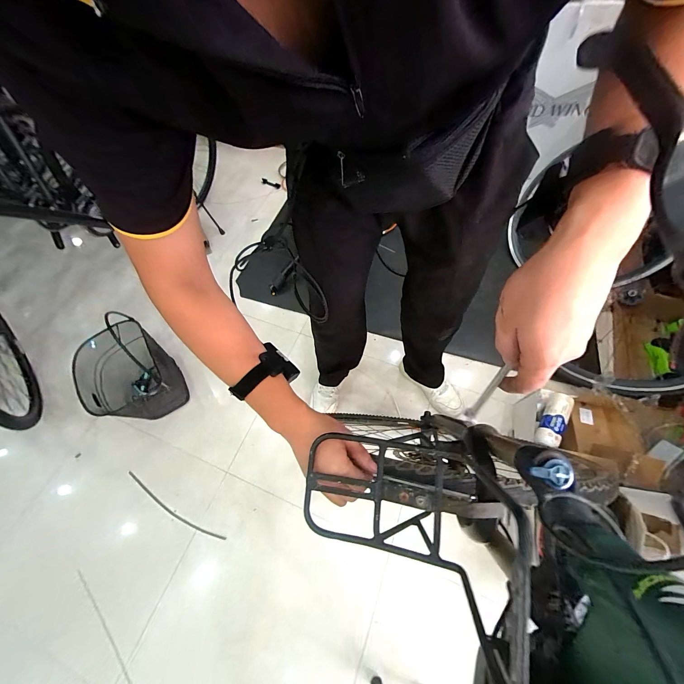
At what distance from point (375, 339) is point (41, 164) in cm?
174.0

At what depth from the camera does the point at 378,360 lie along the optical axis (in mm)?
1191

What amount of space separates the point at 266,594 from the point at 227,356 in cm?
87.7

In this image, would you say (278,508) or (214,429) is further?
(214,429)

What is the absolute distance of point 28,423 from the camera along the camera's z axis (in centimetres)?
102.9

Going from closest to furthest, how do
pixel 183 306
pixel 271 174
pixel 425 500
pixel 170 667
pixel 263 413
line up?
1. pixel 425 500
2. pixel 183 306
3. pixel 263 413
4. pixel 170 667
5. pixel 271 174

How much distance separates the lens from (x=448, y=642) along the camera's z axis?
2.630ft

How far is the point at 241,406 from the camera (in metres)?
1.129

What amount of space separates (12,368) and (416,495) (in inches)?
64.36

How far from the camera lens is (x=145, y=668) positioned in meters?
0.771

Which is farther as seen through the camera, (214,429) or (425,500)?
(214,429)

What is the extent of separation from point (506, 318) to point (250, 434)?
1029 millimetres

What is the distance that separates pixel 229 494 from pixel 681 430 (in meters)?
1.478

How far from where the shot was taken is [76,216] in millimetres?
1290

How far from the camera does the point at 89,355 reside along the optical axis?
1085 millimetres

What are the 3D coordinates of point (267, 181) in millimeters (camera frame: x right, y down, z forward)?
(-484, -1045, 1865)

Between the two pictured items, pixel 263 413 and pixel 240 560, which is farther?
pixel 240 560

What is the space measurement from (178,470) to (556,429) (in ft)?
4.143

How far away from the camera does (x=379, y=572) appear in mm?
898

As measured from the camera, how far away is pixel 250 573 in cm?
87.1

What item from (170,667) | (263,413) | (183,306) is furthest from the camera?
(170,667)

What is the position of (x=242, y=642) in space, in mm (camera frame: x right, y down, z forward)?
(-275, 829, 792)

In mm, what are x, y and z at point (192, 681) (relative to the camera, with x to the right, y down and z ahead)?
(-394, 894, 755)
